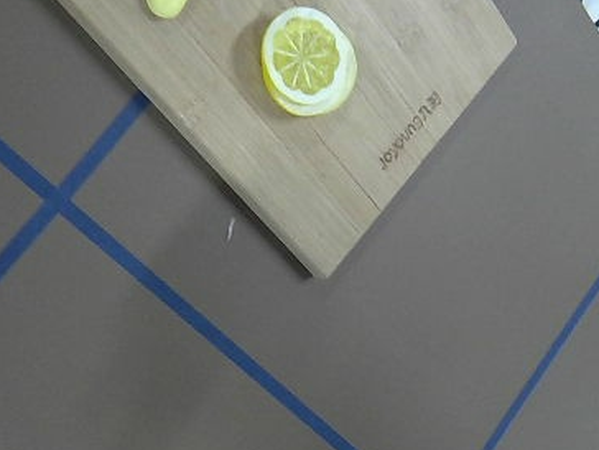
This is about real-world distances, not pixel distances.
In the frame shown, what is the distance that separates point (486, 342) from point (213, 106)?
0.981 feet

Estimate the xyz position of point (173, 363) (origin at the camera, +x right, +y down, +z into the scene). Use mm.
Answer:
(-81, 89, 486)

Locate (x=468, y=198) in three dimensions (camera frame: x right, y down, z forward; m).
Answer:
(0.130, -0.020, 0.596)

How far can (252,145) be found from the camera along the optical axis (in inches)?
19.23

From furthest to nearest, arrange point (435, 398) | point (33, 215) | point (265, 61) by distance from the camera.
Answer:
point (435, 398) → point (265, 61) → point (33, 215)

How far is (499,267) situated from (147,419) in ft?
1.001

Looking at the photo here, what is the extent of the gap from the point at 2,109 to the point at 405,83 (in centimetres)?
26.7

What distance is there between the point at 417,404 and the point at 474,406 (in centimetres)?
5.9

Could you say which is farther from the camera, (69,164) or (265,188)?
(265,188)

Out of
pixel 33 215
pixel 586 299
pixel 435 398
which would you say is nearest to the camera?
pixel 33 215

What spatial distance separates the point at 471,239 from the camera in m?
0.600

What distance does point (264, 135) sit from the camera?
0.492m

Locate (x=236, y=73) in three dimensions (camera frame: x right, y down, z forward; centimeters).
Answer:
(-3.9, -9.3, 47.9)

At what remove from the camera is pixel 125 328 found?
1.541 ft

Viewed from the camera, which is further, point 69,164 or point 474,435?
point 474,435

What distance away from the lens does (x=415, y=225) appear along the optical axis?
1.880 feet

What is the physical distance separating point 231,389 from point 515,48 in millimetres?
342

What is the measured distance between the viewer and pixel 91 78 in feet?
1.485

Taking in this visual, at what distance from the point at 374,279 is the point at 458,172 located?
10.8cm

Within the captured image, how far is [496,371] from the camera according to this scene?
623mm

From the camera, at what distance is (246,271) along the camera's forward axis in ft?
1.666

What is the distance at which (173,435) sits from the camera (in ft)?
1.604

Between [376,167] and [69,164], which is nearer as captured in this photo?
[69,164]
